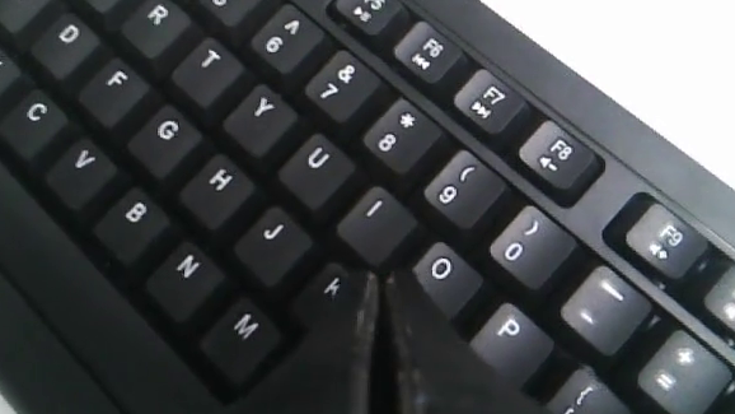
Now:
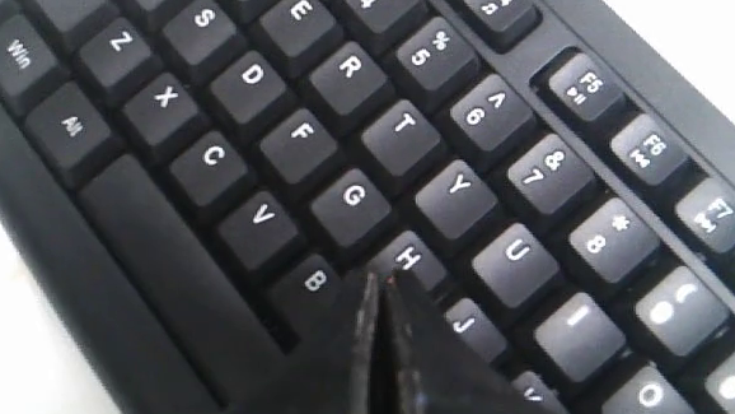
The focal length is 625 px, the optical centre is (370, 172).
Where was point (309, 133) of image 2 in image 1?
[124, 78]
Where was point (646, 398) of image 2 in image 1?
[437, 272]
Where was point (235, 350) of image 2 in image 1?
[69, 286]
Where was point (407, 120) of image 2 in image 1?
[212, 55]
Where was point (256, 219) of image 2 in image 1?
[79, 164]
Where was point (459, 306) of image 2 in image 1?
[268, 215]
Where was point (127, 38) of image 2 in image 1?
out of view
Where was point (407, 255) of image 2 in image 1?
[219, 176]
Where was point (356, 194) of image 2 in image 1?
[170, 128]
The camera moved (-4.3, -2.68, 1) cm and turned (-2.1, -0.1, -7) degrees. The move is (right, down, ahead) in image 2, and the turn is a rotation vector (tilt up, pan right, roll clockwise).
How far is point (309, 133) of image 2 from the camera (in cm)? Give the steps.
Same point in image 1: (124, 78)
Lens distortion: small
Corrected for the turn = (124, 78) rotated by (2.1, 0.1, 7) degrees = (138, 25)
Disparity in x = 138 - 309 = -171 px
Pixels from centre = 138 - 370 = -232 px
Depth = (focal length * move right - pixels from centre * move ahead) / disparity = (625 * (-4.3) - (-232) * 1) / (-171) = (-2687.5 - (-232)) / (-171) = -2455.5 / (-171) = 14.4 cm
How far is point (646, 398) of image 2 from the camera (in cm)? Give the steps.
Same point in image 1: (437, 272)
Lens distortion: small
Corrected for the turn = (437, 272) rotated by (2.1, 0.1, 7) degrees = (427, 256)
Disparity in x = 427 - 646 = -219 px
Pixels from centre = 427 - 370 = 57 px
Depth = (focal length * move right - pixels from centre * move ahead) / disparity = (625 * (-4.3) - 57 * 1) / (-219) = (-2687.5 - 57) / (-219) = -2744.5 / (-219) = 12.5 cm
